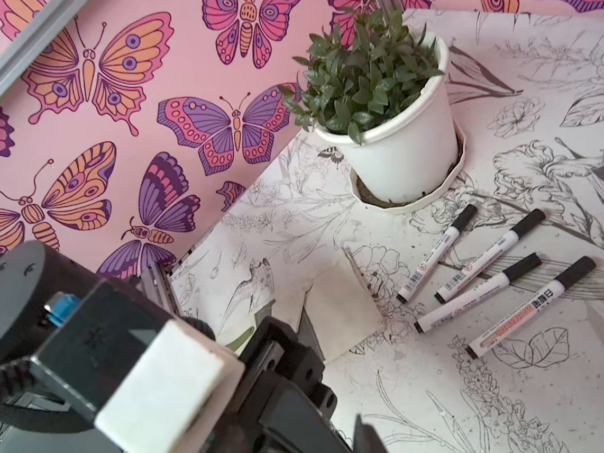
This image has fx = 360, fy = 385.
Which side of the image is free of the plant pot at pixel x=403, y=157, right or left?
Left.
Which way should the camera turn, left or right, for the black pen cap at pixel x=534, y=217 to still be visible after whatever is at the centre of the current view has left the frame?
Right.
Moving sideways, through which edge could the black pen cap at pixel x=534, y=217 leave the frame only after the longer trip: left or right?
Left.
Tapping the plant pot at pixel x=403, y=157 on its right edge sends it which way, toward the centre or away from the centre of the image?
Toward the centre.
